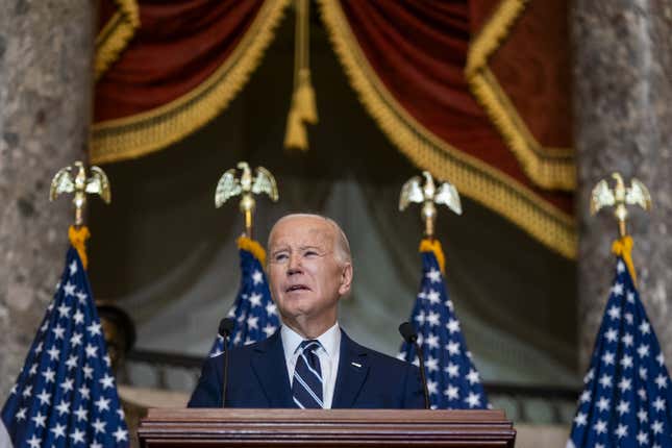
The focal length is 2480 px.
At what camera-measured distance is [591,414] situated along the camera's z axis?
32.8 feet

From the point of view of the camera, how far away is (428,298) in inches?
412

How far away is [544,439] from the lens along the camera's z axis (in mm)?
14594

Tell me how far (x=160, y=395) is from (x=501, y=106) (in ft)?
10.7

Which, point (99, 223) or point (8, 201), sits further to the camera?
point (99, 223)

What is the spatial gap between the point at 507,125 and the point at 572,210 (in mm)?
540

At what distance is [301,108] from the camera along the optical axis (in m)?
12.5

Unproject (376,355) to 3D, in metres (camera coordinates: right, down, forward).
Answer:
(0.12, 0.38, 7.11)

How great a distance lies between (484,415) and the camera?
567 cm

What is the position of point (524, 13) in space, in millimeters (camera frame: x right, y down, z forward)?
(984, -1101, 12937)

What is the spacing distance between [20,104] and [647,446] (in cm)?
323

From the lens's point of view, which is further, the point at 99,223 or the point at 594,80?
the point at 99,223

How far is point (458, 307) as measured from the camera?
17.4 metres

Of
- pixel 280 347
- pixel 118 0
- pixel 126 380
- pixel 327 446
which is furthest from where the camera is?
pixel 126 380

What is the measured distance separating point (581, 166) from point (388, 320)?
208 inches

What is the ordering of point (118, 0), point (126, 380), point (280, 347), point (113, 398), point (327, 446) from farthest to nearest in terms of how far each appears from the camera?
1. point (126, 380)
2. point (118, 0)
3. point (113, 398)
4. point (280, 347)
5. point (327, 446)

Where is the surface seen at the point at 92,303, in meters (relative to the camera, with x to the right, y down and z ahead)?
(-0.97, 0.32, 9.85)

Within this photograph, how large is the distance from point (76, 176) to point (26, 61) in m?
1.22

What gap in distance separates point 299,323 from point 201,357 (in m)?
8.49

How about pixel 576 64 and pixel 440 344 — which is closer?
pixel 440 344

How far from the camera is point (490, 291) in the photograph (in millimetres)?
17672

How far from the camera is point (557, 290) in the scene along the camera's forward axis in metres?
18.0

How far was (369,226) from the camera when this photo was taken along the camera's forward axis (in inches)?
699
